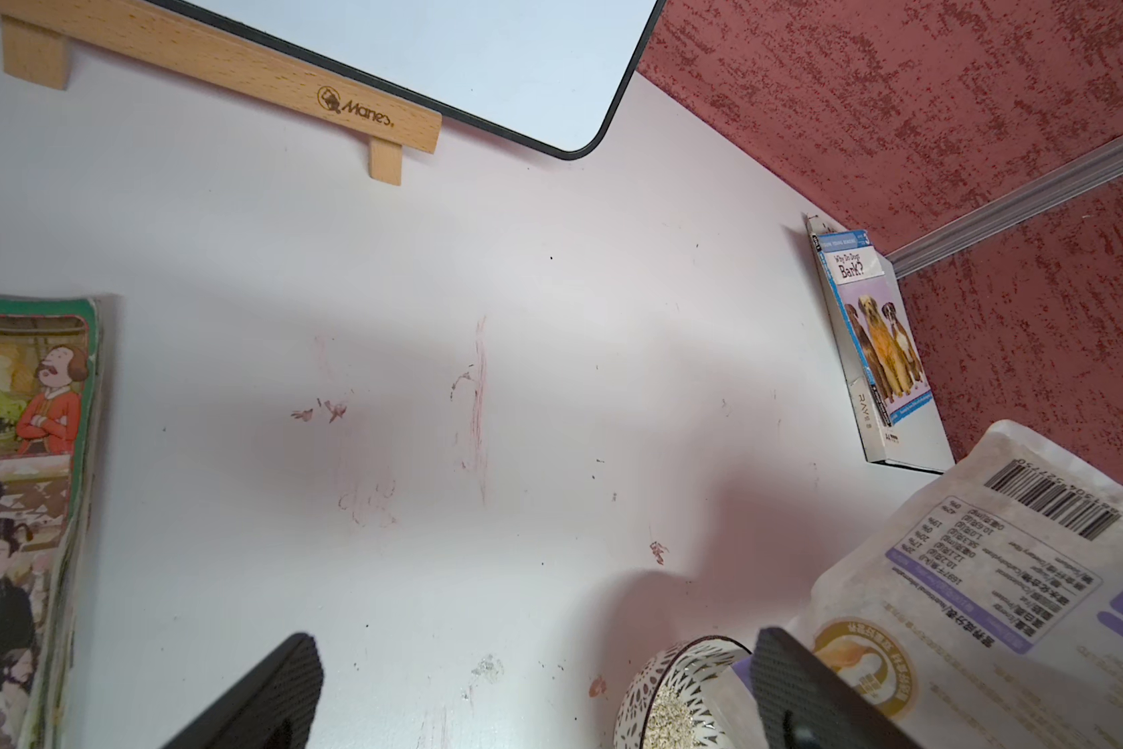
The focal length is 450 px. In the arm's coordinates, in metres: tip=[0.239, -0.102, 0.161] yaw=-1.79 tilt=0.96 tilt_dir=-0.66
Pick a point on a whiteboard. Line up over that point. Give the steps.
Whiteboard: pixel (521, 65)
Spot straight below the gripper: (374, 614)
Gap right in the image ≈ 0.031 m
Gap up in the image ≈ 0.272 m
Image right, in the arm's axes = (cos(yaw), sin(yaw)) = (cos(-1.79), sin(-1.79)) = (-0.217, -0.976)
Image up, in the arm's axes = (-sin(yaw), cos(yaw)) = (0.976, -0.217)
Move = gap right × image right + gap up × image up = 0.031 × (-0.217, -0.976) + 0.272 × (0.976, -0.217) = (0.259, -0.089) m
Goal = tip + move = (0.239, -0.102) + (0.259, -0.089) = (0.498, -0.191) m
Distance to move = √(0.259² + (-0.089)²) = 0.274 m
Lined up already (within 0.02 m)? 0.274 ≥ 0.02, so no
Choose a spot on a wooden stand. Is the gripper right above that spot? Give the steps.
Wooden stand: pixel (128, 26)
Spot straight below the gripper: (374, 614)
Gap right in the image ≈ -0.135 m
Gap up in the image ≈ 0.213 m
Image right, in the arm's axes = (cos(yaw), sin(yaw)) = (cos(-1.79), sin(-1.79)) = (-0.217, -0.976)
Image up, in the arm's axes = (-sin(yaw), cos(yaw)) = (0.976, -0.217)
Move = gap right × image right + gap up × image up = -0.135 × (-0.217, -0.976) + 0.213 × (0.976, -0.217) = (0.237, 0.086) m
Goal = tip + move = (0.239, -0.102) + (0.237, 0.086) = (0.476, -0.016) m
Distance to move = √(0.237² + 0.086²) = 0.252 m
Lined up (within 0.02 m)? 0.252 ≥ 0.02, so no
